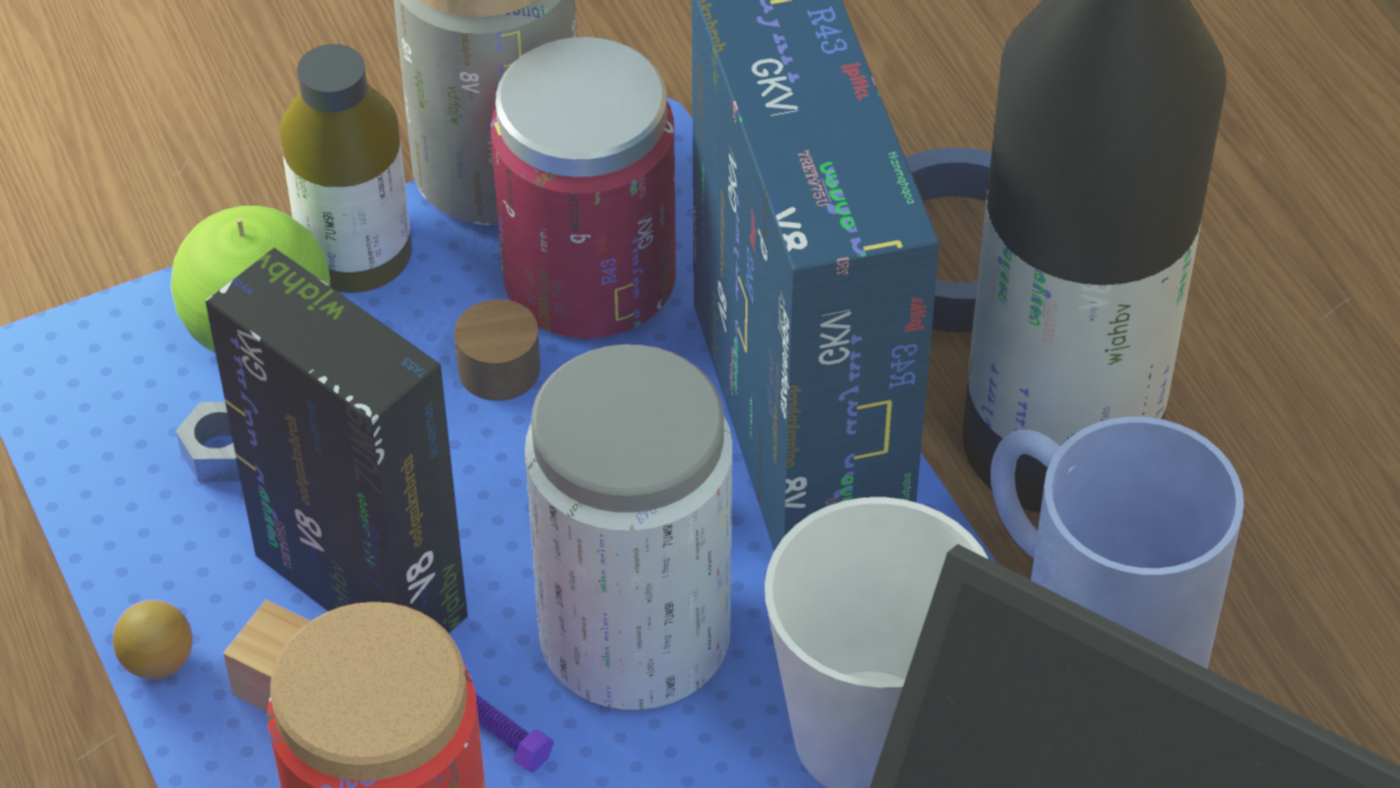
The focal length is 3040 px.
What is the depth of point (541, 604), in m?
1.252
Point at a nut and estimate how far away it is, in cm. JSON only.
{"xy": [200, 432], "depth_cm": 135.9}
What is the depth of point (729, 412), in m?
1.373
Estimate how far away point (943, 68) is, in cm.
151.5
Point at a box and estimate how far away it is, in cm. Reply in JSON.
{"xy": [808, 257], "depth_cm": 116.3}
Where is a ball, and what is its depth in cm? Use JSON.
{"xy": [152, 639], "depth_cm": 126.3}
